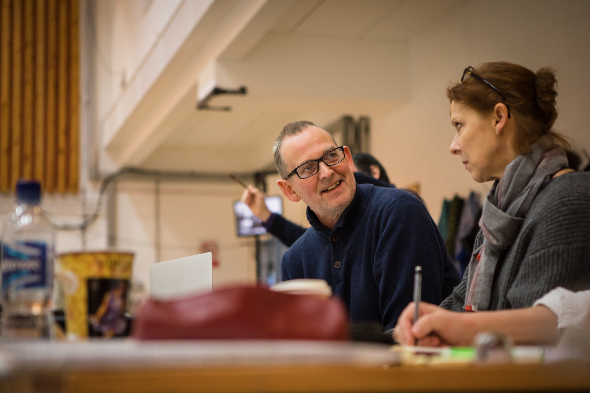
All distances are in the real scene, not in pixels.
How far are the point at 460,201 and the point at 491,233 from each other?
3.38 meters

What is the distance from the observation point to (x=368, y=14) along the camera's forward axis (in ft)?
15.1

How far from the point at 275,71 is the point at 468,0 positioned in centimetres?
155

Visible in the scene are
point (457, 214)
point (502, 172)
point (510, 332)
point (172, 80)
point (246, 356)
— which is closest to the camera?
point (246, 356)

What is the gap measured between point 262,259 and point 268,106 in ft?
11.3

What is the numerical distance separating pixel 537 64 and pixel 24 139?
20.6 feet

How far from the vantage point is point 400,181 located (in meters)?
5.47

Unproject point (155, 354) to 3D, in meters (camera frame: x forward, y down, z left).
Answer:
(0.46, 0.12, 0.11)

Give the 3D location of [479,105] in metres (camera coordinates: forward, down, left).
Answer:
(1.37, -0.21, -0.42)

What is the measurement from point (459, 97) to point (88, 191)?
734cm

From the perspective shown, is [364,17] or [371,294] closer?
[371,294]

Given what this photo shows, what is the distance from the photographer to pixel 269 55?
15.9ft

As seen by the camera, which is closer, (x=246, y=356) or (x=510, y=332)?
(x=246, y=356)

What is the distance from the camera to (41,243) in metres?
0.83

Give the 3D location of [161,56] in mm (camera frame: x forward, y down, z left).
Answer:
(5223, -1201, 1147)

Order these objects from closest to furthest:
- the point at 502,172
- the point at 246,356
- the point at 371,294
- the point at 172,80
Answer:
the point at 246,356, the point at 502,172, the point at 371,294, the point at 172,80

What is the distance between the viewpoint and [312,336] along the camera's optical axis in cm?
58

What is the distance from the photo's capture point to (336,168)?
193 cm

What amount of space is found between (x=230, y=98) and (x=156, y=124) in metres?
1.64

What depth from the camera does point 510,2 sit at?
4.07 metres

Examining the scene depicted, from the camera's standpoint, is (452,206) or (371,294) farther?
(452,206)

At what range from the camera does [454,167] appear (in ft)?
15.3

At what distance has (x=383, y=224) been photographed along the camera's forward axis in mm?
1709
